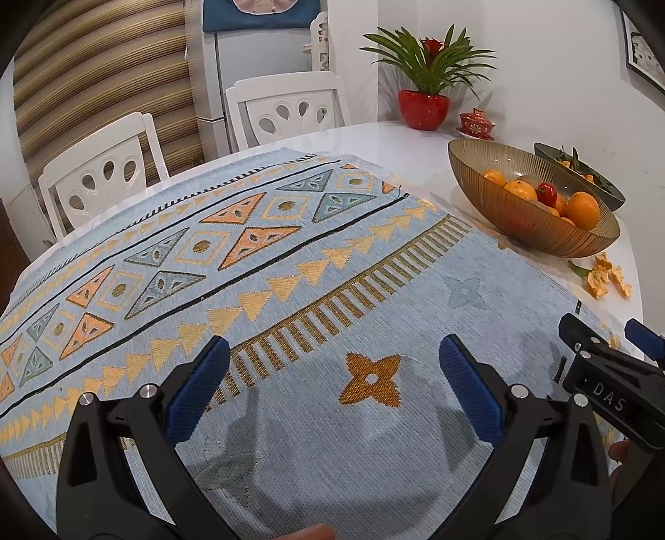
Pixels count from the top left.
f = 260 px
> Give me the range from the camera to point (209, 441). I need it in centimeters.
10.6 cm.
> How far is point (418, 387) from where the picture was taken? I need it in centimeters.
13.1 cm.
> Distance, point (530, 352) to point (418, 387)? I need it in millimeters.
92 mm.
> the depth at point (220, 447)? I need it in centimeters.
10.4 cm.
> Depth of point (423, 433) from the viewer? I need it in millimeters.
110 mm.
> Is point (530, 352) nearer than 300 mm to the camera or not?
Yes.
